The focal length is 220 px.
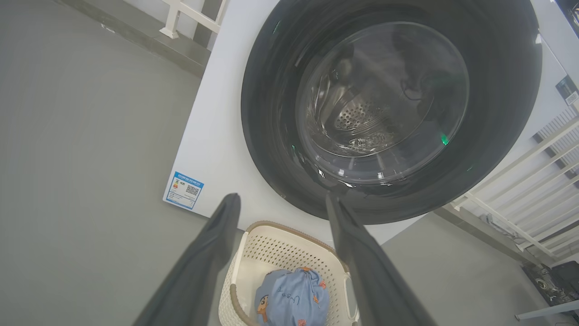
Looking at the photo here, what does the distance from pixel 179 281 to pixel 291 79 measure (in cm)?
34.4

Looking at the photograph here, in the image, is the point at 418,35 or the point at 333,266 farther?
the point at 333,266

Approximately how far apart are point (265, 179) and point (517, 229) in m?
2.665

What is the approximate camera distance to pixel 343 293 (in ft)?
1.722

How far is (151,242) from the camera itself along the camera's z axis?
48.0cm

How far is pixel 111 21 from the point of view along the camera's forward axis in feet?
3.156

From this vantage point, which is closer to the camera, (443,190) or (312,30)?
(312,30)

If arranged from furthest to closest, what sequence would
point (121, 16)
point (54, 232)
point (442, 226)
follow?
point (442, 226) → point (121, 16) → point (54, 232)

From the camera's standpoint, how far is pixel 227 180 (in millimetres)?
495

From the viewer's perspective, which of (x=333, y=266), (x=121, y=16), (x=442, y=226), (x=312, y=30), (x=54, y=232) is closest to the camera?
(x=312, y=30)

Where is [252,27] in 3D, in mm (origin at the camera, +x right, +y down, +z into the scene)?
(-54, -216, 317)

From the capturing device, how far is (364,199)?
0.481 meters

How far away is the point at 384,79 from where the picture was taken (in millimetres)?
393

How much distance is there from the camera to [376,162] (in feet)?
1.624

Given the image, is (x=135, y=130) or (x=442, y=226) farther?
(x=442, y=226)

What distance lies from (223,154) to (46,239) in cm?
35.2

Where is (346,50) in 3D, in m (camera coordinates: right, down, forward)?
(0.091, -0.200, 0.348)

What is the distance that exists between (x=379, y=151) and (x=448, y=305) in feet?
2.920

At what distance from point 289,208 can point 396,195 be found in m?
0.243

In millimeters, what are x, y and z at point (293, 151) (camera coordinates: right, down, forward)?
(7, -46, 426)

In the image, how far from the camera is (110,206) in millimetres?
483

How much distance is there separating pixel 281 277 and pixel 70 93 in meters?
0.807

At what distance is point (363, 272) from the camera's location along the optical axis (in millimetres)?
67
